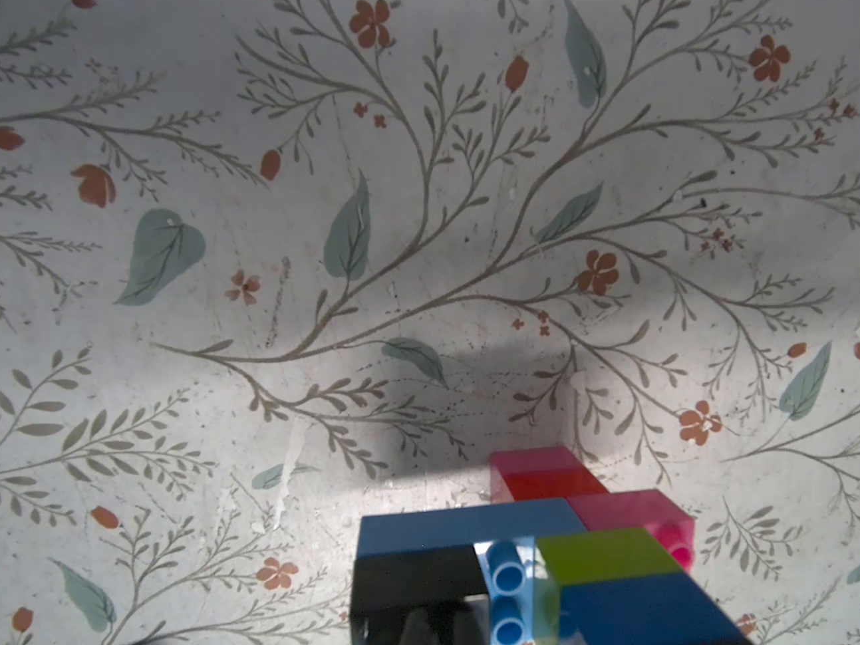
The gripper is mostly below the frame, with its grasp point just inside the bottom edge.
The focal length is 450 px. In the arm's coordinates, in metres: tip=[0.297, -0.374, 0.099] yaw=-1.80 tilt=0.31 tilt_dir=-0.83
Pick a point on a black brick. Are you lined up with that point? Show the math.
Black brick: at (411, 586)
Spot straight below the gripper: (417, 476)
Error right in the picture ≈ -0.008 m
Error up in the picture ≈ 0.007 m (as if seen from straight overhead; perspective puts the point's pixel below the landing spot)
Picture right, in the arm's axes = (cos(yaw), sin(yaw)) = (cos(-1.80), sin(-1.80)) = (-0.227, -0.974)
Picture up, in the arm's axes = (-sin(yaw), cos(yaw)) = (0.974, -0.227)
Move = error right * picture right + error up * picture up = -0.008 * (-0.227, -0.974) + 0.007 * (0.974, -0.227) = (0.009, 0.006) m
New position = tip + move = (0.297, -0.374) + (0.009, 0.006) = (0.306, -0.368) m
Distance to move = sqrt(0.009^2 + 0.006^2) = 0.011 m
Lined up (within 0.02 m)? 0.011 < 0.02, so yes
